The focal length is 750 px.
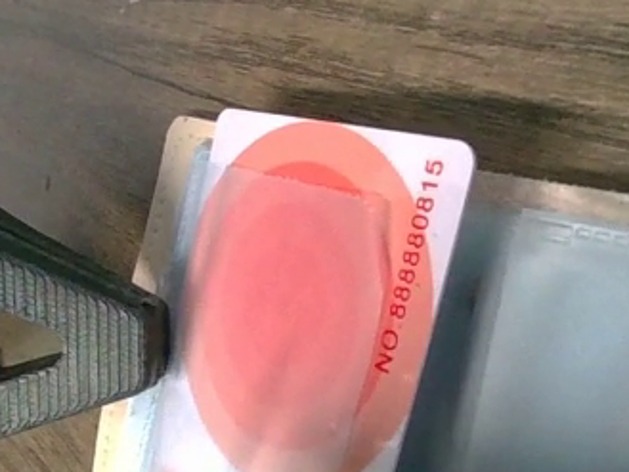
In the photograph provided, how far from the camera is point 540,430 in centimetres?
9.1

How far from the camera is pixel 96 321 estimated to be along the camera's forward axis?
0.121 m

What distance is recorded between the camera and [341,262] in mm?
102

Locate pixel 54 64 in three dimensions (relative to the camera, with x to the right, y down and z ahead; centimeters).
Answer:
(-6.7, -4.4, 19.2)

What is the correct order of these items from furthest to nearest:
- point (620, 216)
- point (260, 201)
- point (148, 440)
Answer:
point (148, 440)
point (260, 201)
point (620, 216)

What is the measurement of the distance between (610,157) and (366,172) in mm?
30

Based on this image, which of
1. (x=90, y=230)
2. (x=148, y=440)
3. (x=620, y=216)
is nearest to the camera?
(x=620, y=216)

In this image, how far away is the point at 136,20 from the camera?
0.167 m

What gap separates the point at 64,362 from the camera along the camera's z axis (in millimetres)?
122

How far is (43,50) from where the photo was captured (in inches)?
7.77

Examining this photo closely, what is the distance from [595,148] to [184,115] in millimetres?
84

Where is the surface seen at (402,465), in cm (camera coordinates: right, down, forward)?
(1.2, 3.2, 10.3)

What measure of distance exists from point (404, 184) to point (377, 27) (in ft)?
0.117

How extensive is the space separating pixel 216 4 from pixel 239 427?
0.083m

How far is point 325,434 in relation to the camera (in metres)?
0.101

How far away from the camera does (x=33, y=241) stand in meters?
0.128

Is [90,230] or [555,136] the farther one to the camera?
[90,230]

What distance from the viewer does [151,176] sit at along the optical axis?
15.7 centimetres

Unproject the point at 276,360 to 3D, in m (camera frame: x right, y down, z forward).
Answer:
(-0.006, 0.018, 0.109)

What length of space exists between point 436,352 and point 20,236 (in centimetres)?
7.5

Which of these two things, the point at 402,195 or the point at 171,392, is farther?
the point at 171,392

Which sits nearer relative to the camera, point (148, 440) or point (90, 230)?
point (148, 440)

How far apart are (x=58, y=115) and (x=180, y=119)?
0.182 feet
